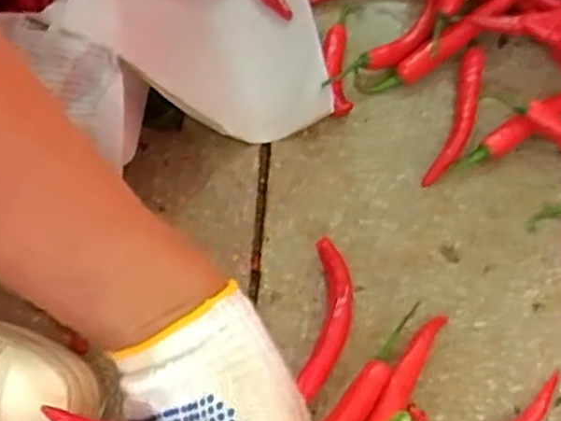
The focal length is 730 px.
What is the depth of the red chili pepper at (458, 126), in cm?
60.2
